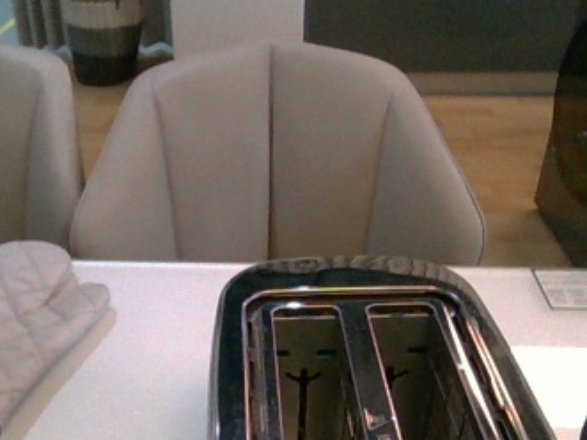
Tell me the distance between the camera and the surface at (x=201, y=236).
Options: 48.9cm | 173.6cm | 92.1cm
92.1cm
Tell me the distance between the camera and the surface at (x=293, y=196).
Options: 92.6cm | 401.7cm | 44.5cm | 192.9cm
92.6cm
Tell me the distance between the camera and the surface at (x=2, y=423).
Options: 53.5cm | 76.0cm
53.5cm
Tell me the distance between the camera and the surface at (x=4, y=256).
Options: 103.1cm | 51.1cm | 36.0cm | 72.6cm
72.6cm
Tell me the distance between the camera and the surface at (x=353, y=178).
Options: 91.7cm | 174.9cm | 48.1cm
91.7cm
Tell me the distance between the camera and the surface at (x=259, y=137).
Options: 136.1cm | 91.6cm | 300.9cm | 202.4cm
91.6cm
Estimate how far from the lens the surface at (x=380, y=71) is.
Options: 63.5cm | 93.0cm
93.0cm
